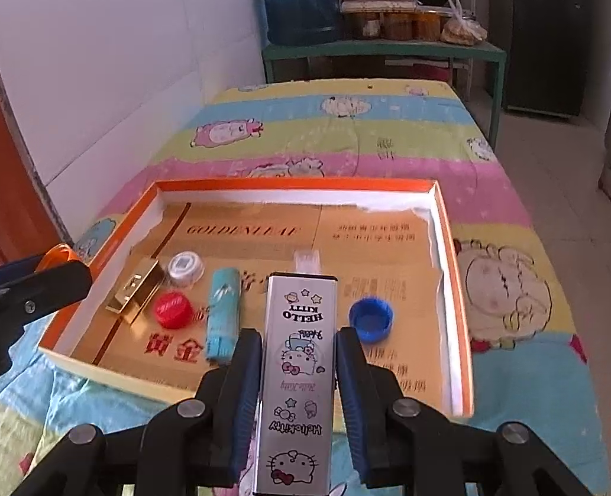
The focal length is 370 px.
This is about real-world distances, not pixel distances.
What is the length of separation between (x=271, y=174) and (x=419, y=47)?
34.85 inches

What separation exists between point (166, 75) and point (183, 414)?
0.62 m

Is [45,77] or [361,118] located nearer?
[45,77]

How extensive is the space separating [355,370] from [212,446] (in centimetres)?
4.3

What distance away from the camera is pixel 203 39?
0.66m

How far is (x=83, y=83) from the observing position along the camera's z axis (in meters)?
0.36

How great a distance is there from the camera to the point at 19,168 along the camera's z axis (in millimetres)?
283

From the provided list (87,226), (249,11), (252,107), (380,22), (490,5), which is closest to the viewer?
(87,226)

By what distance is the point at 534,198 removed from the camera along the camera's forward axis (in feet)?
3.95

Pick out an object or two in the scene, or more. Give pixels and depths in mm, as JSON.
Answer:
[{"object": "silver Hello Kitty case", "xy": [296, 381], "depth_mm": 112}, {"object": "teal tube", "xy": [222, 311], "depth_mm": 254}, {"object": "gold bar", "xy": [134, 289], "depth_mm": 271}, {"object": "white cap", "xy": [185, 269], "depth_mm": 289}, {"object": "red cap", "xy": [173, 307], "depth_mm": 261}, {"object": "blue cap", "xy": [371, 317], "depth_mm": 248}]

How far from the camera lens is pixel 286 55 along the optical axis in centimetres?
107.1

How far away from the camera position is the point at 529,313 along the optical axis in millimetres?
239

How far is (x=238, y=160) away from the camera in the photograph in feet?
1.53

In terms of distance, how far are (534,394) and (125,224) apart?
376 mm

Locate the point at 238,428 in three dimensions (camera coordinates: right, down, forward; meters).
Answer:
(-0.015, 0.041, 0.073)

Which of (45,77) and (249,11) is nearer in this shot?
(45,77)

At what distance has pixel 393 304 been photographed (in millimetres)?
259

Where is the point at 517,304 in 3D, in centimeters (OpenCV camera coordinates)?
(16.6, 4.4, 24.8)
